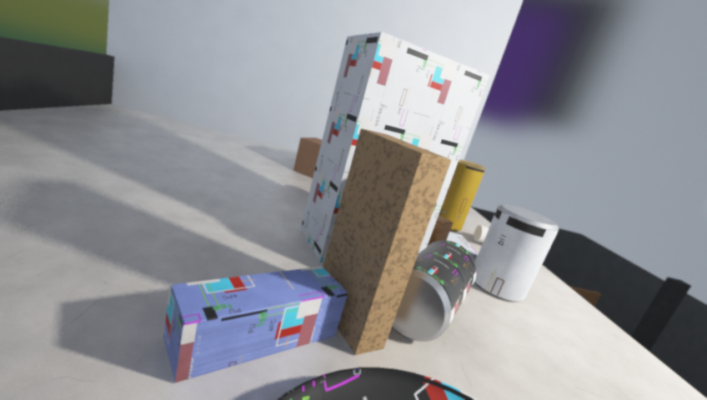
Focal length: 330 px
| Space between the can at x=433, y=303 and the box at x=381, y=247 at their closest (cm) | 1.2 |
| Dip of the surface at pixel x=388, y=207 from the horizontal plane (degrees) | 90 |
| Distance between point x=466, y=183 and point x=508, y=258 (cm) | 23.1 |
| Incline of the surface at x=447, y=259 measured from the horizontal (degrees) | 9 |
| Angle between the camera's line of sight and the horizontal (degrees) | 16 |
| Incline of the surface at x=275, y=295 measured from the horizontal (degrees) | 0 |
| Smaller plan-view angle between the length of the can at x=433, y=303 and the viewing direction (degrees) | 27 |
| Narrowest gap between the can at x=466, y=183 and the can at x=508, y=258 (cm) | 15.8 |
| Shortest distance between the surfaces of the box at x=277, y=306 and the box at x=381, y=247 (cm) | 0.7 |
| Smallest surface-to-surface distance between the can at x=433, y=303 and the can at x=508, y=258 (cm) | 5.8 |
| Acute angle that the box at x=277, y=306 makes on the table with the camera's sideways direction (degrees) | 37 |
